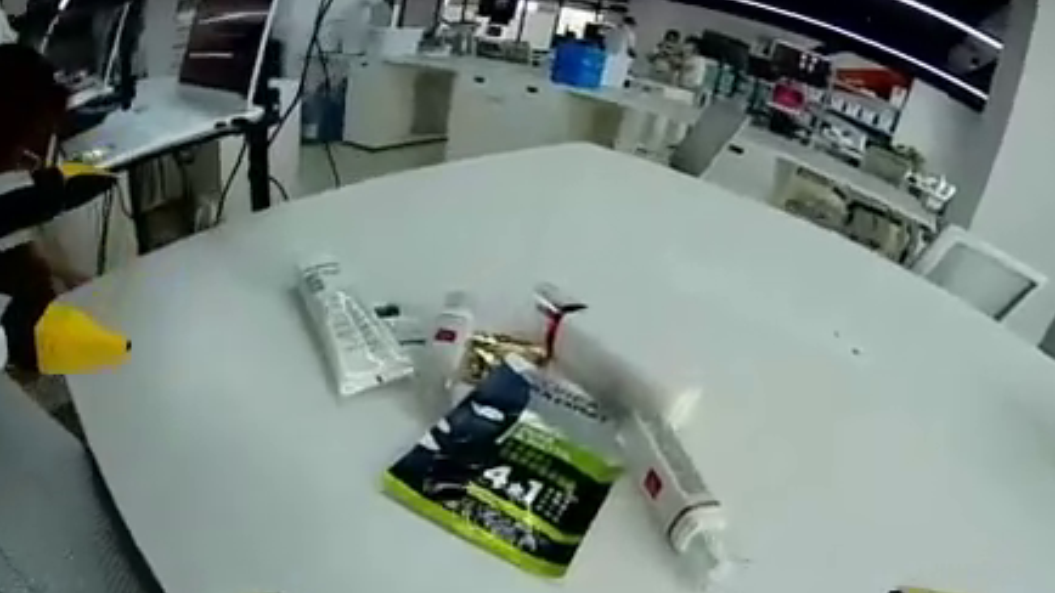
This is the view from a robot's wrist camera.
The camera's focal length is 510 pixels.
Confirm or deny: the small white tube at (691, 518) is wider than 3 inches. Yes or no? no
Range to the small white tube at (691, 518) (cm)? 26.4 centimeters
